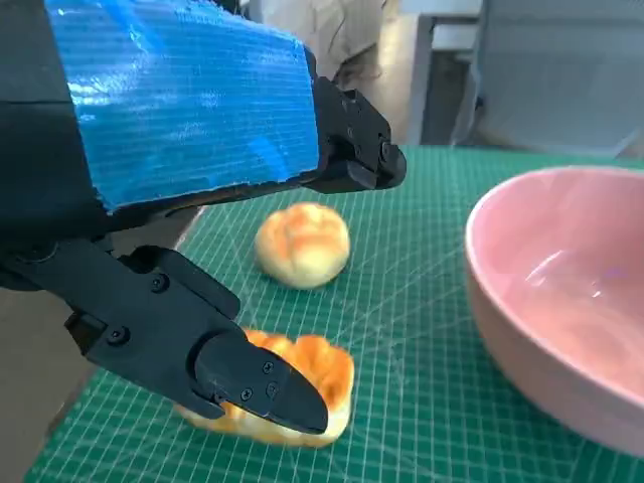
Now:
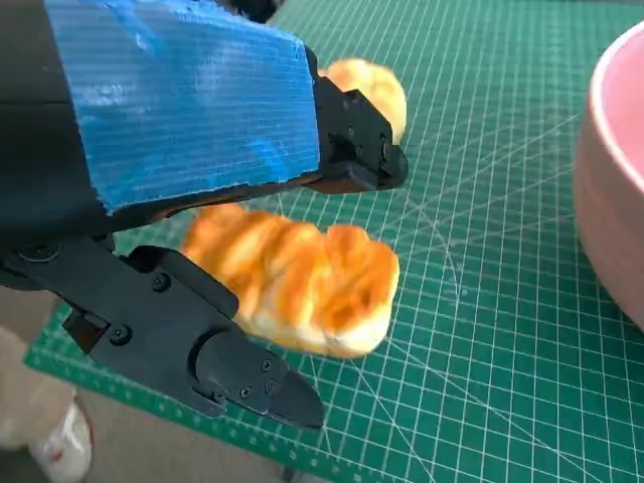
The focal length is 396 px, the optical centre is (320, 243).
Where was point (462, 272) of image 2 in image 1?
[403, 365]
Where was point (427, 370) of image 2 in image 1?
[383, 450]
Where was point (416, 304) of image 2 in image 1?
[369, 395]
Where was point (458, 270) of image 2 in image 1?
[400, 364]
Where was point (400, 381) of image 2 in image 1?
[363, 462]
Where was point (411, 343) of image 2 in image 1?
[368, 429]
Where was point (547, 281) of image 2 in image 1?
[467, 366]
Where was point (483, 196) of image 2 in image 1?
[413, 303]
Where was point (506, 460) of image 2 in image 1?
out of view
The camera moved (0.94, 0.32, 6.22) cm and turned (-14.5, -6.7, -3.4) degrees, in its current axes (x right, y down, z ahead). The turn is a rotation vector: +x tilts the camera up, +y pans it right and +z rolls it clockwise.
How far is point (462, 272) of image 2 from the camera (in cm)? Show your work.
Same point in image 1: (403, 365)
Lens distortion: small
Corrected for the turn = (403, 365) rotated by (14.5, 6.7, 3.4) degrees = (444, 269)
Shift in x = 444 - 462 = -18 px
Pixels from centre = 444 - 320 = 124 px
Depth = (focal length * move right - pixels from centre * move ahead) / shift = (396 * 0.94 - 124 * 6.22) / (-18) = (372.24 - 771.28) / (-18) = -399.04 / (-18) = 22.2 cm
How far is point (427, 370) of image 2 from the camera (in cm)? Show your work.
Same point in image 1: (383, 450)
Lens distortion: small
Corrected for the turn = (383, 450) rotated by (14.5, 6.7, 3.4) degrees = (415, 343)
Shift in y = 343 - 370 = -27 px
Pixels from centre = 343 - 243 = 100 px
Depth = (focal length * move down - pixels from centre * move ahead) / shift = (396 * 0.32 - 100 * 6.22) / (-27) = (126.72 - 622) / (-27) = -495.28 / (-27) = 18.3 cm
